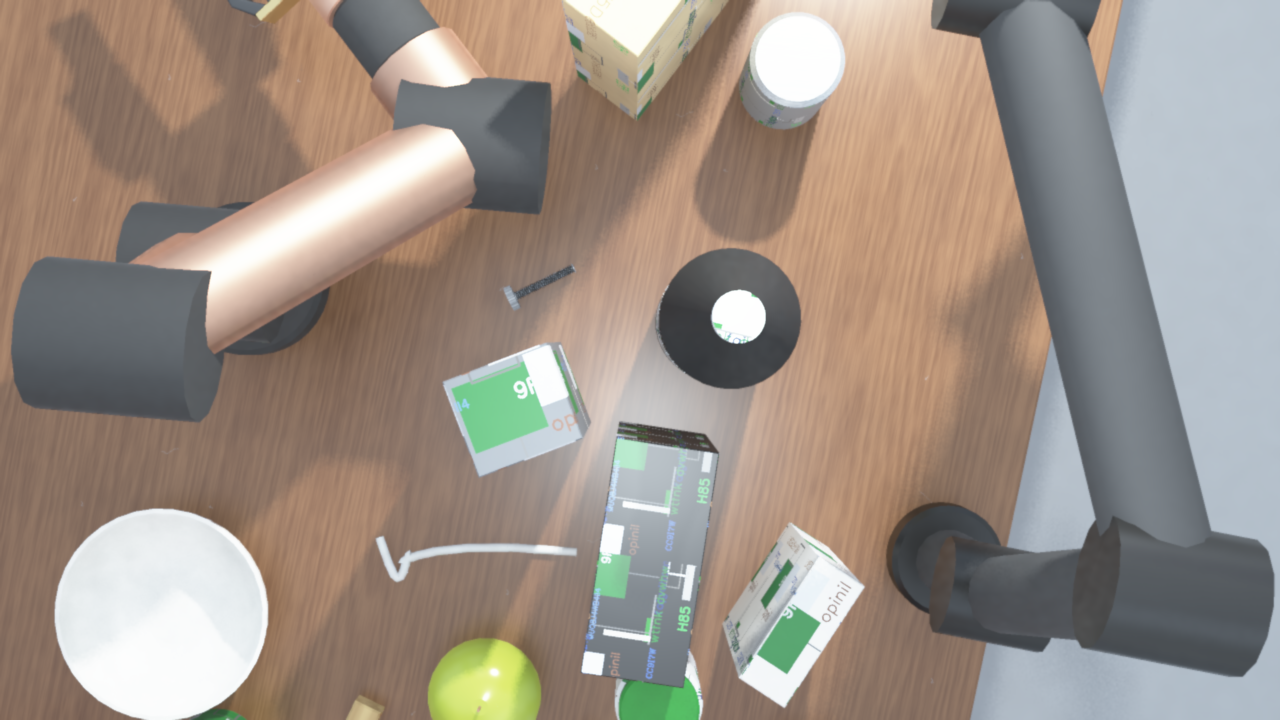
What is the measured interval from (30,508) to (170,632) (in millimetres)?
144

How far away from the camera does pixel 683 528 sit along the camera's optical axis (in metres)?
1.014

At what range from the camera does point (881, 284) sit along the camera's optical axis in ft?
4.001

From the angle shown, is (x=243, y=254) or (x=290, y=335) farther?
(x=290, y=335)

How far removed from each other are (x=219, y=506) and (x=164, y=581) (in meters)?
0.071

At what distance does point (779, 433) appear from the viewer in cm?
122.1

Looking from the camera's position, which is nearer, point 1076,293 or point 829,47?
point 1076,293

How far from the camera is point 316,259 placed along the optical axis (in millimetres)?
951

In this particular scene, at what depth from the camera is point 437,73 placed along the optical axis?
1.025 meters

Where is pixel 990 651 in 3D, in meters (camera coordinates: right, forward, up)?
(0.422, 1.911, -0.351)

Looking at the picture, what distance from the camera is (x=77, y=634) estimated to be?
119.0cm

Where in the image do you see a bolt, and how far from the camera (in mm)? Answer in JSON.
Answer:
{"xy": [535, 286], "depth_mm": 1207}

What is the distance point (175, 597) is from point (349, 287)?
0.895 feet

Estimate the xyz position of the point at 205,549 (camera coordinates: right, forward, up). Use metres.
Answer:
(-0.332, 1.212, -0.145)

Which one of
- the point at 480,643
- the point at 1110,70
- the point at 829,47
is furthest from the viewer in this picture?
the point at 1110,70

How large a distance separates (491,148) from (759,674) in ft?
1.245

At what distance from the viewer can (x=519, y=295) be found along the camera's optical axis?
3.958ft

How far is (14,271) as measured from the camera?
121.7cm

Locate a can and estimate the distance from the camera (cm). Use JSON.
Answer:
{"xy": [791, 70], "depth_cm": 109.5}
